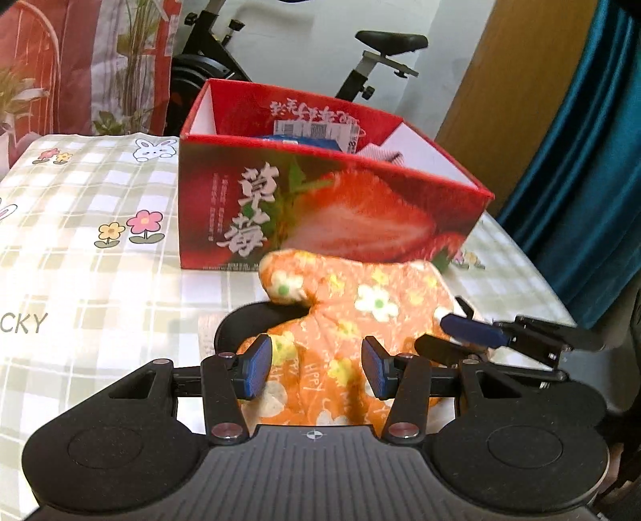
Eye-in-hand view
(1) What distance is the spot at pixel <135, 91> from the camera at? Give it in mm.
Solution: 622 millimetres.
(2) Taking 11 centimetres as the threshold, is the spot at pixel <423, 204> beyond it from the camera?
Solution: Yes.
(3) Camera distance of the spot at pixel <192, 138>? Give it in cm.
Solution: I'd estimate 17 centimetres.
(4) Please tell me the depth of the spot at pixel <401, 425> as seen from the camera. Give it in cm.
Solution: That's 6 centimetres.
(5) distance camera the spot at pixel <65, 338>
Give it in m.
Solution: About 0.17 metres from the camera.
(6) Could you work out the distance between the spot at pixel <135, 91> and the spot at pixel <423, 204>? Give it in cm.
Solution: Estimated: 84 centimetres.
